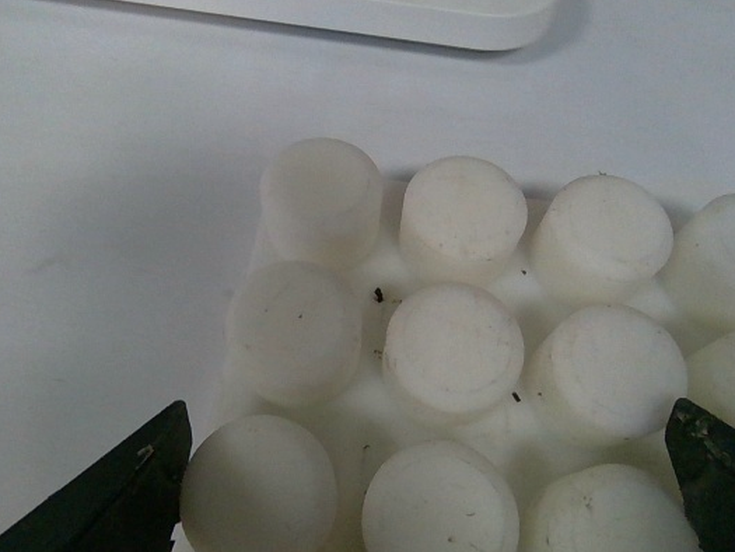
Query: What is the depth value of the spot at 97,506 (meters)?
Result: About 0.072 m.
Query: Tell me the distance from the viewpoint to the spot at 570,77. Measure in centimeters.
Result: Depth: 17.3 cm.
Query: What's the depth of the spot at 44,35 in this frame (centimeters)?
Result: It's roughly 17.1 cm from the lens.
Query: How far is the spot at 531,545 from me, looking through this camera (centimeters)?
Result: Roughly 9.5 cm from the viewpoint.
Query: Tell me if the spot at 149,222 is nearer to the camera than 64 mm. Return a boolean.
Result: false
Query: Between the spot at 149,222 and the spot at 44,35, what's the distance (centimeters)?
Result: That's roughly 7.6 cm.
